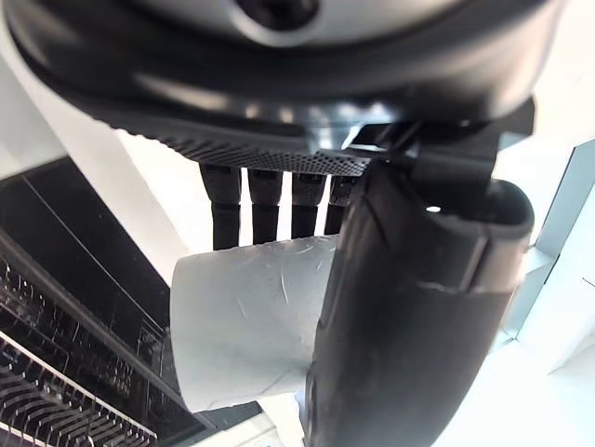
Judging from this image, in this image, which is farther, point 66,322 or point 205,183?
point 66,322

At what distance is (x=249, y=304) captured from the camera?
0.116 metres

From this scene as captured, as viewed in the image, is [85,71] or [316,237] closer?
[85,71]

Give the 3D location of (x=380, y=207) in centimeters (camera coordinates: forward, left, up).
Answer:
(5.4, -1.3, 0.5)

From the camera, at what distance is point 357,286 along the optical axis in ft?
0.199

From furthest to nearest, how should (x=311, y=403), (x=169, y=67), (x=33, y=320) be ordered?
1. (x=33, y=320)
2. (x=311, y=403)
3. (x=169, y=67)

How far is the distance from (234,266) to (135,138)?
20.2 centimetres

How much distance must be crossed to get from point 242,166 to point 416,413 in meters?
0.082

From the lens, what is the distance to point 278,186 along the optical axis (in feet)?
0.437

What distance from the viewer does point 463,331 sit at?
53 mm

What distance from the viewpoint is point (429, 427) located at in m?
0.064

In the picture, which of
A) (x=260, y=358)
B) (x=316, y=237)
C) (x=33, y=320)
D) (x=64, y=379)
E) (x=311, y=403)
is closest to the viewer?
(x=311, y=403)

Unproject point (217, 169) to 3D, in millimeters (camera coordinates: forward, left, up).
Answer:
(118, 39, 27)

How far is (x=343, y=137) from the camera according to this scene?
6.1cm

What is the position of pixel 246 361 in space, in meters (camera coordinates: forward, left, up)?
(0.108, 0.024, -0.049)

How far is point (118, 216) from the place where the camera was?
0.278 metres

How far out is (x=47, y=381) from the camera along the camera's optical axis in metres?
0.419

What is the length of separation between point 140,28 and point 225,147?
3.1 cm

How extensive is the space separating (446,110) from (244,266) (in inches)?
3.84

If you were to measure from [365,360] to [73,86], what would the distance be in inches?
3.02

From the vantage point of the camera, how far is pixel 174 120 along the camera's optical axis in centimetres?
5.6

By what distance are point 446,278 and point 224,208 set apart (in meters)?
0.118

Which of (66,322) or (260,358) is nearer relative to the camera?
(260,358)
